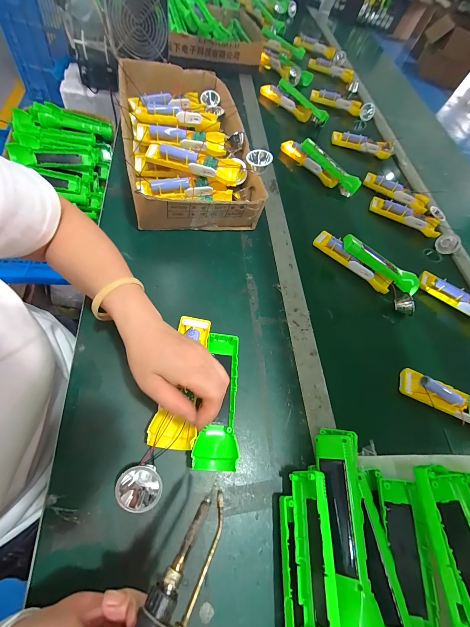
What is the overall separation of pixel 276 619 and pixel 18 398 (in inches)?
12.68

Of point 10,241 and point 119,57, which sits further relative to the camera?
point 119,57

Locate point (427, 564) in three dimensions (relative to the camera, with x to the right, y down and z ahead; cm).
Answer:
(19.3, 25.3, 26.2)

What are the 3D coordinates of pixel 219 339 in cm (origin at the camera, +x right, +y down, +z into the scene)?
(-2.2, 3.7, 37.1)

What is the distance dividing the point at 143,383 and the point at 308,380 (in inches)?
9.23

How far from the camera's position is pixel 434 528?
0.826ft

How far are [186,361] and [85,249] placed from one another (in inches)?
7.39

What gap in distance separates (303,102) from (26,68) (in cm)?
170.3

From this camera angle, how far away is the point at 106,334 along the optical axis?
1.130 feet

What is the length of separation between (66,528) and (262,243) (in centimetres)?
46.4

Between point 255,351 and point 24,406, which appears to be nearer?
point 24,406

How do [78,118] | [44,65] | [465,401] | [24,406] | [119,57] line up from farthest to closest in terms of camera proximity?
[44,65]
[78,118]
[119,57]
[465,401]
[24,406]

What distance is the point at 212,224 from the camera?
18.03 inches

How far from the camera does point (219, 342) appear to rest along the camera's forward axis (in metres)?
0.372

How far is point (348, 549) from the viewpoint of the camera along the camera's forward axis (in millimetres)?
246

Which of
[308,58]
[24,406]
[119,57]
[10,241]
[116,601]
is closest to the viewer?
[116,601]

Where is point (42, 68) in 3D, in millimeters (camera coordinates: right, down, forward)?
(-1037, -1316, 1401)

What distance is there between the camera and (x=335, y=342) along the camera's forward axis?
1.929 feet

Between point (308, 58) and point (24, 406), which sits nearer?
point (24, 406)

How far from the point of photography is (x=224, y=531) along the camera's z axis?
10.99 inches

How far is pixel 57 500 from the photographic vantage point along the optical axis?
26.2 cm

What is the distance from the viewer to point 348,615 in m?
0.222

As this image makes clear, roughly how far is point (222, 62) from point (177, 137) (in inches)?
17.35
